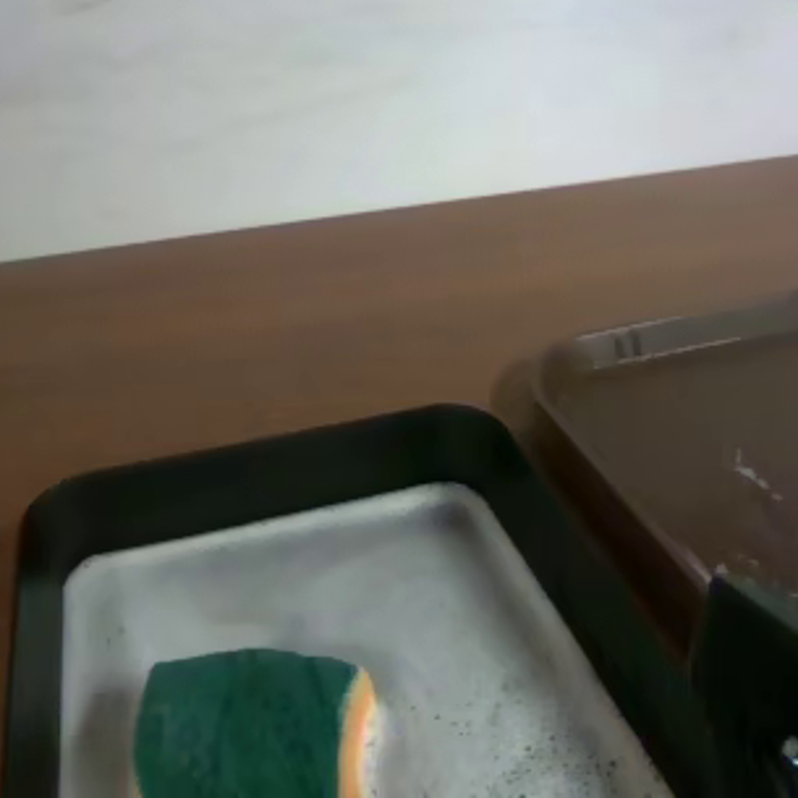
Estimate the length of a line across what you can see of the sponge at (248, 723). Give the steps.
Real span ≈ 6.6 cm
Opposite edges: (137, 723), (370, 723)
Span in the image = 370 − 137 = 233 px
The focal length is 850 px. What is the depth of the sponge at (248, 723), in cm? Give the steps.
Distance = focal length × real span / span in the image = 850 × 6.6 / 233 = 24.1 cm
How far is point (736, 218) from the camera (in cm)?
57.5
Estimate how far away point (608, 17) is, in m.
0.598
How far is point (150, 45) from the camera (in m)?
0.566
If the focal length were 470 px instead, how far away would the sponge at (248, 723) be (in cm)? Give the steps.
Distance = focal length × real span / span in the image = 470 × 6.6 / 233 = 13.3 cm
